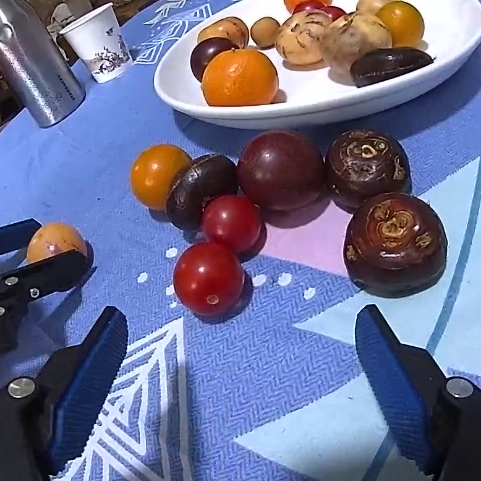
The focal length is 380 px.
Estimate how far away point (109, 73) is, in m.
0.42
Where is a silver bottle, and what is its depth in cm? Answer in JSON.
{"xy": [18, 43], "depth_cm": 33.3}
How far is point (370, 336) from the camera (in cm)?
9.8
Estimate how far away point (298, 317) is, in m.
0.15
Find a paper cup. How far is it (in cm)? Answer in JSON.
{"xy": [94, 38], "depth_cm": 38.4}
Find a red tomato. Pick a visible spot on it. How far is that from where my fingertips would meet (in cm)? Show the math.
Where the fingertips would meet: pixel (246, 317), depth ≈ 12.9 cm
Red tomato: pixel (208, 277), depth ≈ 14.9 cm
Ahead = object depth - fingertip depth = 14.9 - 12.9 = 2.0 cm
Right of the fingertips ≈ -1.5 cm
Down from the fingertips ≈ -1.1 cm
Straight-line distance = √(ahead² + right² + down²) = √(2.0² + (-1.5)² + (-1.1)²) = 2.7 cm
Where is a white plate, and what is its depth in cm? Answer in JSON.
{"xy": [455, 18], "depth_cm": 22.4}
